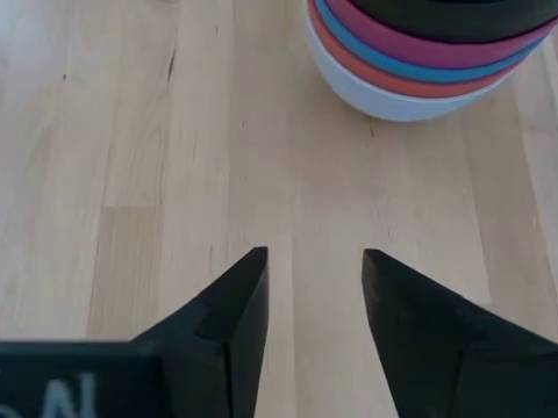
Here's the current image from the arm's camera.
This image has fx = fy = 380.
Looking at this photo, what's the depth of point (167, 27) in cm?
~32.6 cm.
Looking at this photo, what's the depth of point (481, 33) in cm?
~17.1 cm.
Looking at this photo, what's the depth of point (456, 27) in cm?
~16.9 cm.
